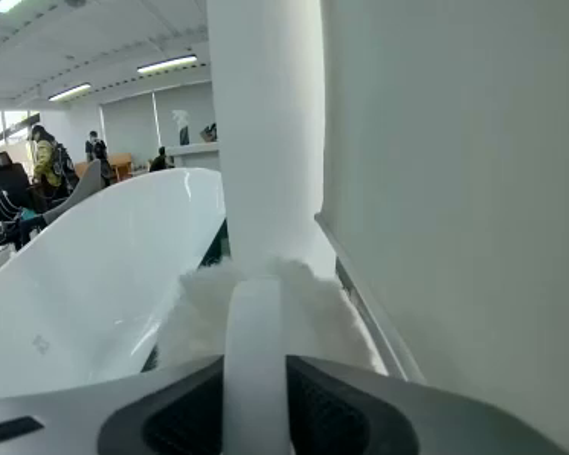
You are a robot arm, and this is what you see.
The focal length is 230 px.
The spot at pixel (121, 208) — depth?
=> About 774 millimeters.
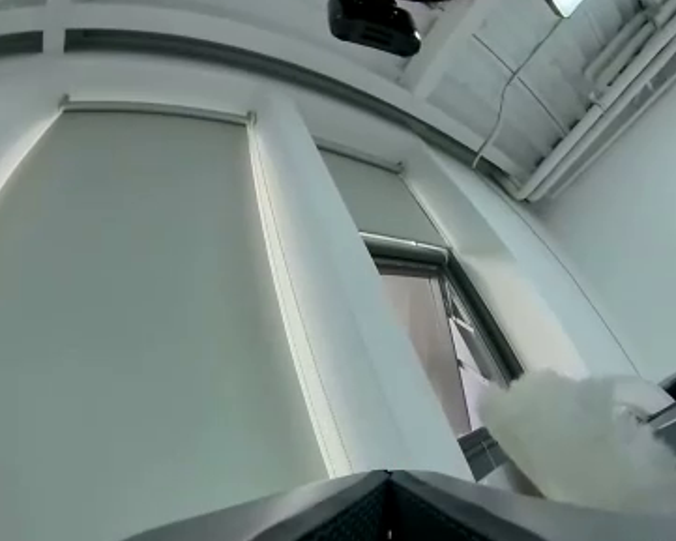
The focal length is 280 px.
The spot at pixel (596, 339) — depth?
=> About 894 millimeters.
